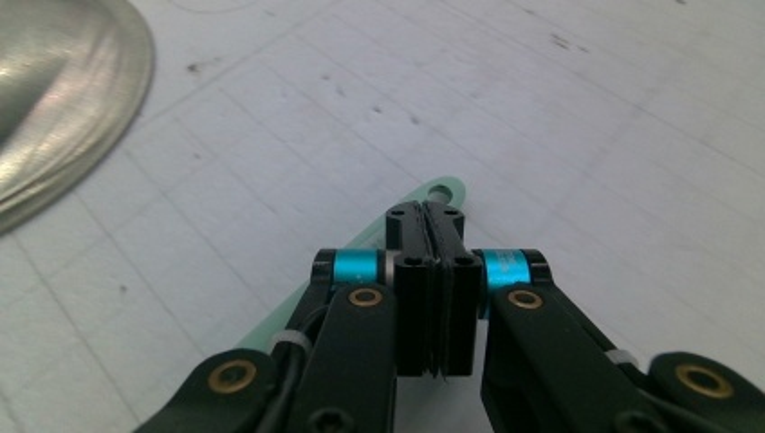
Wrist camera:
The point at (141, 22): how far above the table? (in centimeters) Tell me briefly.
It's 0.0cm up.
